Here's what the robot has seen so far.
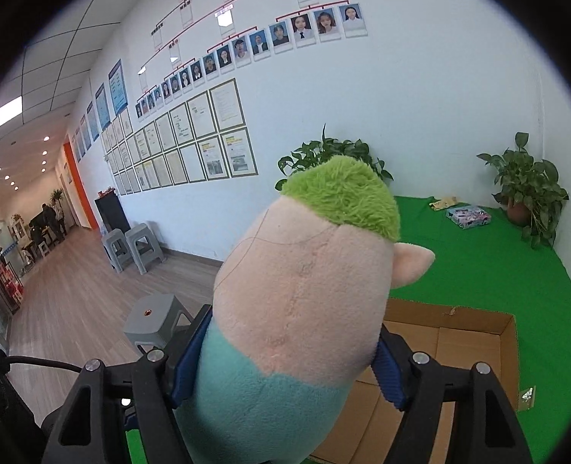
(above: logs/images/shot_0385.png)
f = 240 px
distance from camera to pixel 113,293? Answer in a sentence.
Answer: Pixel 113,293 lies at roughly 210.1 cm from the camera.
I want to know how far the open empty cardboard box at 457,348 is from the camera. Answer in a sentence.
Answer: Relative to the camera, the open empty cardboard box at 457,348 sits at a depth of 34.7 cm.
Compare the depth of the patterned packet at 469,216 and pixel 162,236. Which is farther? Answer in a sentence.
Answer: Of the patterned packet at 469,216 and pixel 162,236, the camera is farther from pixel 162,236.
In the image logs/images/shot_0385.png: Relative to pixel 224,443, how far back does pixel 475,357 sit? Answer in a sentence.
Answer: The offset in depth of pixel 475,357 relative to pixel 224,443 is 25.0 cm.
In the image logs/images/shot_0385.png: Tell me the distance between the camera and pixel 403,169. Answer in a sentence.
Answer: The distance from the camera to pixel 403,169 comes out to 101.3 cm.
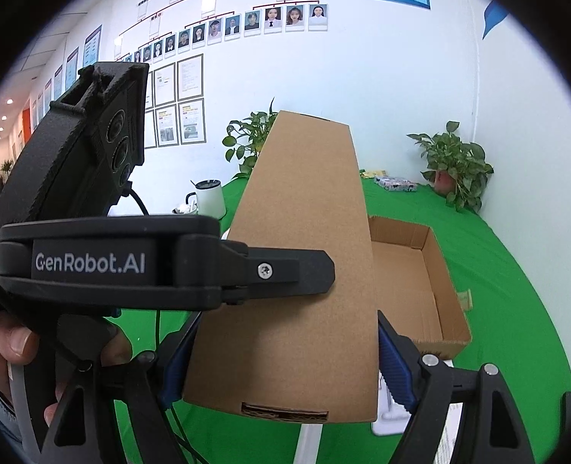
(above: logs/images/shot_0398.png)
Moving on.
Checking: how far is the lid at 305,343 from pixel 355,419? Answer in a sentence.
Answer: Going straight from the lid at 305,343 to pixel 355,419 covers 4.1 cm.
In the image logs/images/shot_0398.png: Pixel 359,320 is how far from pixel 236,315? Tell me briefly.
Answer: Straight-line distance, pixel 236,315 to pixel 359,320: 5.6 cm.
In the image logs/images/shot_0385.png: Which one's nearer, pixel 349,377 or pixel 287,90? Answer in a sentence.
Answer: Measured from the camera, the closer of pixel 349,377 and pixel 287,90 is pixel 349,377.
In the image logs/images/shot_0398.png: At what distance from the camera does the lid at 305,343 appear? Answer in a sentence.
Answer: The scene depth at the lid at 305,343 is 9.2 cm.
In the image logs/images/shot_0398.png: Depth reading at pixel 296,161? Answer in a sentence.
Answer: The picture puts pixel 296,161 at a depth of 17.5 cm.
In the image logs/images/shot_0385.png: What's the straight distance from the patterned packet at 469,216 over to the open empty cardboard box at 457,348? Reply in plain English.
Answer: Straight-line distance, the patterned packet at 469,216 to the open empty cardboard box at 457,348: 62.9 cm.
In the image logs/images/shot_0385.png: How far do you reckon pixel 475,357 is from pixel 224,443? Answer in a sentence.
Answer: The Euclidean distance from pixel 475,357 to pixel 224,443 measures 51.3 cm.
